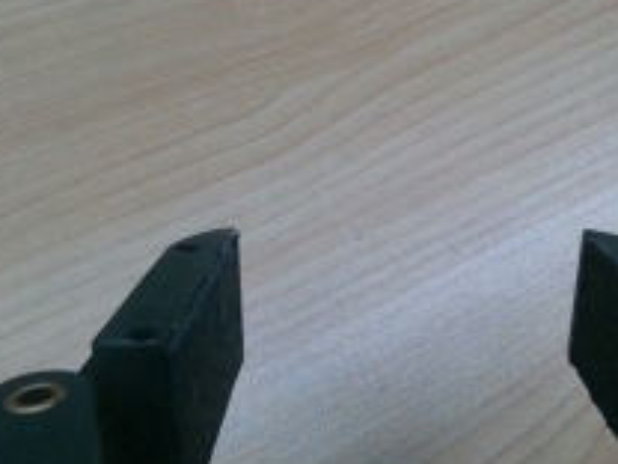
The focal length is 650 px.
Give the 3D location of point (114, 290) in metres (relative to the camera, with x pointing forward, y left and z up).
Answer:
(0.162, 0.048, -0.014)

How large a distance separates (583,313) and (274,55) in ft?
0.45

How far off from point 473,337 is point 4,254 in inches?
4.75

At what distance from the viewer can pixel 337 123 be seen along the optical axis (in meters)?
0.19

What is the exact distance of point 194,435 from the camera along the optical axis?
7.8 centimetres

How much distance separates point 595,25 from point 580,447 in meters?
0.14

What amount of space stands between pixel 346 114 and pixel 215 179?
0.04 metres

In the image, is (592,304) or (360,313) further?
(360,313)

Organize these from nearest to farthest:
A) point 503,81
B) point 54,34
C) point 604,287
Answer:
point 604,287, point 503,81, point 54,34

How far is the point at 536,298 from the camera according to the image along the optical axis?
14.9cm

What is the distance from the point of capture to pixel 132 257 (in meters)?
0.17

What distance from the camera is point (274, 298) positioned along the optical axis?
15.6 cm

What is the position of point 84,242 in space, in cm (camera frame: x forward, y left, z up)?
(17.1, 5.8, -0.3)

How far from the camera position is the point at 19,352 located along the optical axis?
155mm

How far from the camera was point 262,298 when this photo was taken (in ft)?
0.51

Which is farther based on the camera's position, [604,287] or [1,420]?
[604,287]

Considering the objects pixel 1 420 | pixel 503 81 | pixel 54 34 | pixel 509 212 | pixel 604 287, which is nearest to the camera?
pixel 1 420

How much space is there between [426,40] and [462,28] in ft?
0.04

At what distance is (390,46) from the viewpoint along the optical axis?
20.3 centimetres

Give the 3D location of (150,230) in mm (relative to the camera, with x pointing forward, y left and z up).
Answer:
(171, 41, 0)

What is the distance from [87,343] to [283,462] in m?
0.06

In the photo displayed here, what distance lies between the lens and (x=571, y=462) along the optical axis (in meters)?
0.13

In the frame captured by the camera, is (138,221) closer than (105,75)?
Yes
